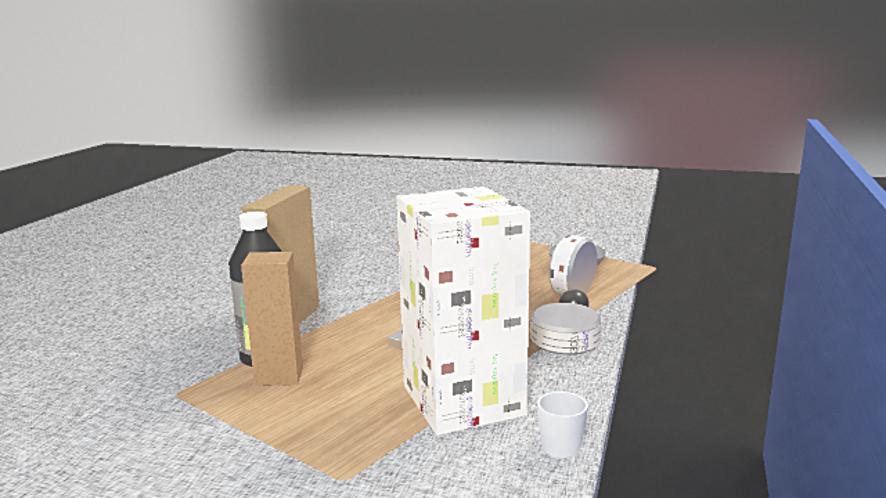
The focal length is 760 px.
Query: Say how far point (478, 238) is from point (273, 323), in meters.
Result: 0.264 m
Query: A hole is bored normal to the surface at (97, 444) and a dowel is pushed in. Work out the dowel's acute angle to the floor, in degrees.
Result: 90°
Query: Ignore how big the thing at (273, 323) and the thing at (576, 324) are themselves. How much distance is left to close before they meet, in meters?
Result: 0.276 m
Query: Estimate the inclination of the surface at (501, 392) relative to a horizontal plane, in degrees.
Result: 90°
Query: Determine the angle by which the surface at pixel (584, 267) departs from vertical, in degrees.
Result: 0°
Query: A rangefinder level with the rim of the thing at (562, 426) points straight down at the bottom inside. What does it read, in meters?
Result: 0.043 m
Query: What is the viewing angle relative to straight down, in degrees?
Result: 71°
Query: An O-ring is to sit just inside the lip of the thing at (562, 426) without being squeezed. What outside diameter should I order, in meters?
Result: 0.042 m
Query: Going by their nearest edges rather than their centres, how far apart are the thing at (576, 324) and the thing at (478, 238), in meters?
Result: 0.084 m
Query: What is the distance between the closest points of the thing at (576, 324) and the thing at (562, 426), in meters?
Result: 0.167 m
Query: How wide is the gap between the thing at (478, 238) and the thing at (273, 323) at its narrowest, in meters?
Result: 0.118 m
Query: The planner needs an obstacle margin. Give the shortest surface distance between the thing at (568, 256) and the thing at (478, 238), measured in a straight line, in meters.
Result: 0.220 m
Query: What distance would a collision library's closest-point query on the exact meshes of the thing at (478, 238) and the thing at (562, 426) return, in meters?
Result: 0.039 m
